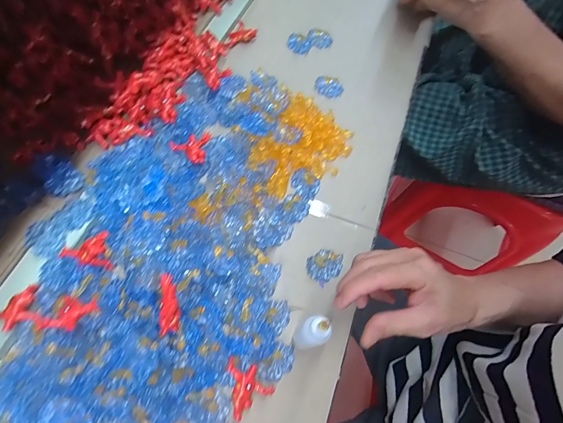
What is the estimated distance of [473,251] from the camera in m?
1.082

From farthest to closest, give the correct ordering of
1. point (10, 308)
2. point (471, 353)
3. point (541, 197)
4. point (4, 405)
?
1. point (541, 197)
2. point (471, 353)
3. point (10, 308)
4. point (4, 405)

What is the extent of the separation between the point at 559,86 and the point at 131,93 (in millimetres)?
520

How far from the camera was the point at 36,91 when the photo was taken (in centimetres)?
37.6

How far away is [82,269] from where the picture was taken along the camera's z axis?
1.024 feet

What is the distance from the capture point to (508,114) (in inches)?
20.28

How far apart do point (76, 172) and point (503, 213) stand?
802 millimetres

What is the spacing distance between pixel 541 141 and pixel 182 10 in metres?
0.562

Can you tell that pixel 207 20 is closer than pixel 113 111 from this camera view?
No

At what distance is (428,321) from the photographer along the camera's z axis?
0.260 metres

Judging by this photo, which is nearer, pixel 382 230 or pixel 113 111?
pixel 113 111

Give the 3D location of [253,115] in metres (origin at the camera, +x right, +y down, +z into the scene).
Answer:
(-0.034, -0.118, 0.393)

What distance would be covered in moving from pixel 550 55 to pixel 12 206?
2.100ft

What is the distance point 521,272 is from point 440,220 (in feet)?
2.615

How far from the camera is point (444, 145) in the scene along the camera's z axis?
0.552 metres

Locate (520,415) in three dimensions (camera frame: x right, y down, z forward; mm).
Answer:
(178, 152, 241)

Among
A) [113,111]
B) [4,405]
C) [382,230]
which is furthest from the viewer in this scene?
[382,230]

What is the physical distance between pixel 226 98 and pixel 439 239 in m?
0.955

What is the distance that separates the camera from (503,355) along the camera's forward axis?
0.296 meters

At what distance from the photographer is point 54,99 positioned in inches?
14.78

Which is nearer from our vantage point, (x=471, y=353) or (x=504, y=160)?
(x=471, y=353)

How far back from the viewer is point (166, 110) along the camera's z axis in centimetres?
38.0

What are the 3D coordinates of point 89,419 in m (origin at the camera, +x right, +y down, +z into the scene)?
(-0.155, 0.168, 0.258)
